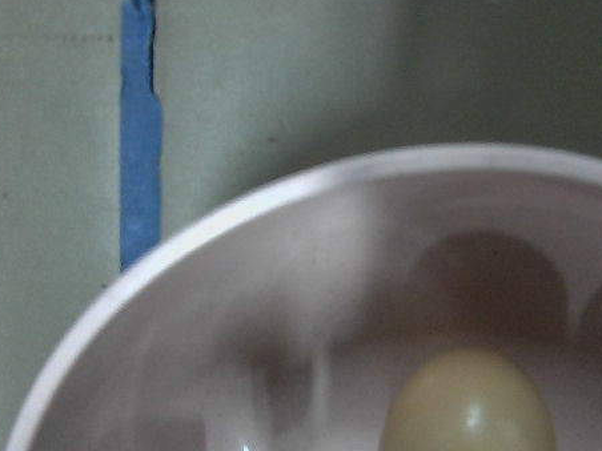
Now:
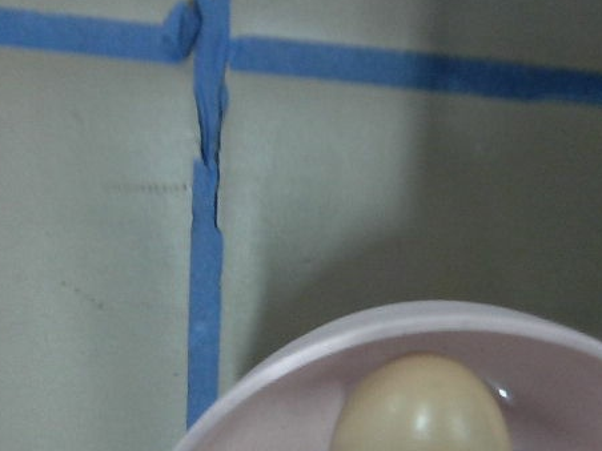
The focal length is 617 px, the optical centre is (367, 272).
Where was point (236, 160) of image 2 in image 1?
[178, 1]
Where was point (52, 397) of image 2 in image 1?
out of view
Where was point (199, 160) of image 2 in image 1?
[128, 2]
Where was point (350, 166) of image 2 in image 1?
[327, 15]
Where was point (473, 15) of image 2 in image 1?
out of view
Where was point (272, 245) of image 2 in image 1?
[225, 119]
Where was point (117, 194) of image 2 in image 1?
[23, 45]
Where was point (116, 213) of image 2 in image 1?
[22, 71]
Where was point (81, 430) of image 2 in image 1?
out of view
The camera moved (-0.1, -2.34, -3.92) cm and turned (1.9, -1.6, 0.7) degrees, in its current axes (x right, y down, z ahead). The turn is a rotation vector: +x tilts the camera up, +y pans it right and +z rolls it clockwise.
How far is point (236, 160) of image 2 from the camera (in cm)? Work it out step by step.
Match in image 1: (178, 1)
Lens distortion: small
Corrected for the turn = (178, 1) rotated by (-1.9, 1.6, -0.7) degrees = (196, 29)
Parallax in y = 29 − 160 = -131 px
Pixels from centre = 29 − 272 = -243 px
Depth = (focal length × move down − pixels from centre × move ahead) ÷ parallax = (617 × (-2.34) − (-243) × (-3.92)) ÷ (-131) = (-1443.78 − 952.56) ÷ (-131) = -2396.34 ÷ (-131) = 18.3 cm
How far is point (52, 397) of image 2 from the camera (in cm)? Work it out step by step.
Match in image 1: out of view, so can't triangulate
Depth by eye ≈ 20.2 cm
